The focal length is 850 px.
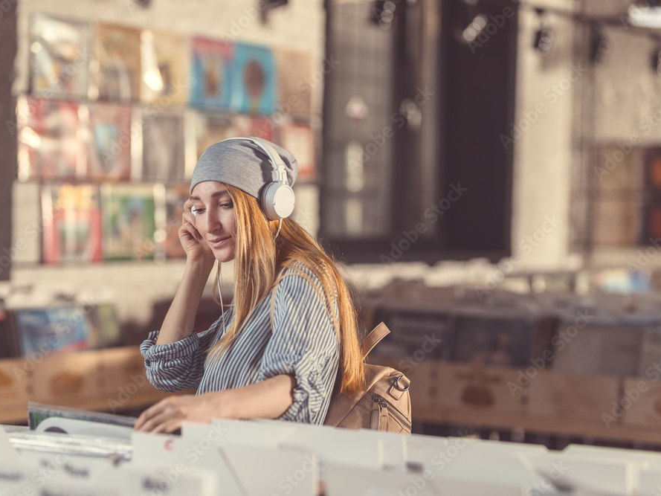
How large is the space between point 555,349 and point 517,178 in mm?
3896

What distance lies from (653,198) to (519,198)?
1467 millimetres

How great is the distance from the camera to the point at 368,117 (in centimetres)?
643

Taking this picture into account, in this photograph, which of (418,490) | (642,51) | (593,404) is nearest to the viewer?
(418,490)

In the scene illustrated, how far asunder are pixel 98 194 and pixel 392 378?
119 inches

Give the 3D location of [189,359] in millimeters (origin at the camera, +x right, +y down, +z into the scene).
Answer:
(-277, 218, 1676)

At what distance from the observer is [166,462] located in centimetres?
116

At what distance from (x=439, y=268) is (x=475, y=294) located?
246 centimetres

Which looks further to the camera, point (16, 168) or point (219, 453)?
point (16, 168)

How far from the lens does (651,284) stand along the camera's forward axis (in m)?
6.69

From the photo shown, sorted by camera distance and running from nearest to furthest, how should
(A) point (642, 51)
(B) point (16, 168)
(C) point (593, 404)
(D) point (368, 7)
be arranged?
(C) point (593, 404) < (B) point (16, 168) < (D) point (368, 7) < (A) point (642, 51)

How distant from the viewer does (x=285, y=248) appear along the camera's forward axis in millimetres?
1590

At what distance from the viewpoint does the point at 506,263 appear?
722cm

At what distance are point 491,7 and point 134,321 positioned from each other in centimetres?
431

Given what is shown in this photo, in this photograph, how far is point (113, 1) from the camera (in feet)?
14.2

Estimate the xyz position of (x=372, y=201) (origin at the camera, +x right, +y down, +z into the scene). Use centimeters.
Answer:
(33, -36, 659)

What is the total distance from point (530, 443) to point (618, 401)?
16.9 inches

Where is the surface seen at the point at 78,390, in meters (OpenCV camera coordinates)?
(-1.08, 0.61, 3.67)

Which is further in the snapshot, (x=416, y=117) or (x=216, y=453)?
(x=416, y=117)

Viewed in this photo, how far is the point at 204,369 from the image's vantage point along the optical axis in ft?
5.43

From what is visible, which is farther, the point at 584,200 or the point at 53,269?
the point at 584,200

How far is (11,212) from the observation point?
13.1 ft

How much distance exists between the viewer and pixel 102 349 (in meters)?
3.93
